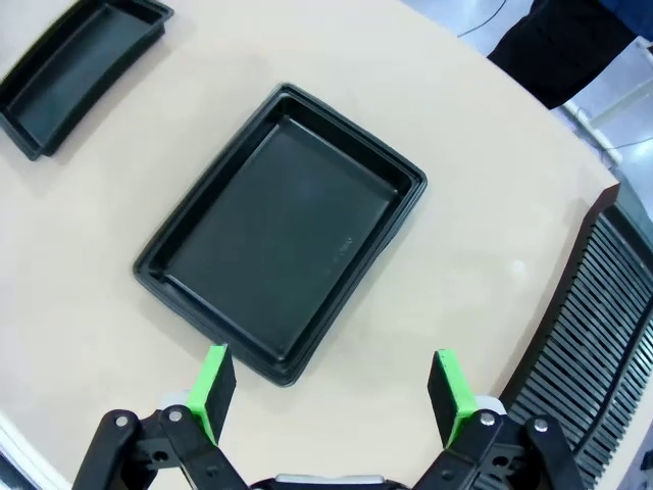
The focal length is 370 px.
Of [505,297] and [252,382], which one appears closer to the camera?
[252,382]

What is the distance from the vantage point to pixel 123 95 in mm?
281

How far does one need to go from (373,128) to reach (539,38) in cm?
73.1

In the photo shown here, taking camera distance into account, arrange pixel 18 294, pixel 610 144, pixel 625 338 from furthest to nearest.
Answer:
pixel 610 144
pixel 625 338
pixel 18 294

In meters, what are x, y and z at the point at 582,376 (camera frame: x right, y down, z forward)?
(0.240, 0.114, 0.270)

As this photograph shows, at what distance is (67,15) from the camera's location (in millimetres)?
258

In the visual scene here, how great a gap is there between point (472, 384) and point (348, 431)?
0.367ft

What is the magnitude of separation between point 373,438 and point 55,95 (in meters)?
0.438

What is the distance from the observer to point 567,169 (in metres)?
0.325

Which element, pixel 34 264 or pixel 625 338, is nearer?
pixel 34 264

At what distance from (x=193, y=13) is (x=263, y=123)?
0.574 feet

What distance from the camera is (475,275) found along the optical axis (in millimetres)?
294

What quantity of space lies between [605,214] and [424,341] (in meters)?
0.232

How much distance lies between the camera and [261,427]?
0.256 meters

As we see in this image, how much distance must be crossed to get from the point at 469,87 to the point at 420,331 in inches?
9.66

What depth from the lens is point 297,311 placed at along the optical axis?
0.884ft

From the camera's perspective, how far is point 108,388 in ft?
0.802

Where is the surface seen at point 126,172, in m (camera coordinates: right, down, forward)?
(-0.170, -0.070, 0.271)

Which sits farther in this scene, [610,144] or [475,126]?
[610,144]

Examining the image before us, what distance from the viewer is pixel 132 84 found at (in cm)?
28.3

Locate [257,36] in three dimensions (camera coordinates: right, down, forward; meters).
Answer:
(-0.067, -0.211, 0.305)

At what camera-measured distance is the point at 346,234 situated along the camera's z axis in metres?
0.282

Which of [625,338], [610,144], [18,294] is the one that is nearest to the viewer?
[18,294]
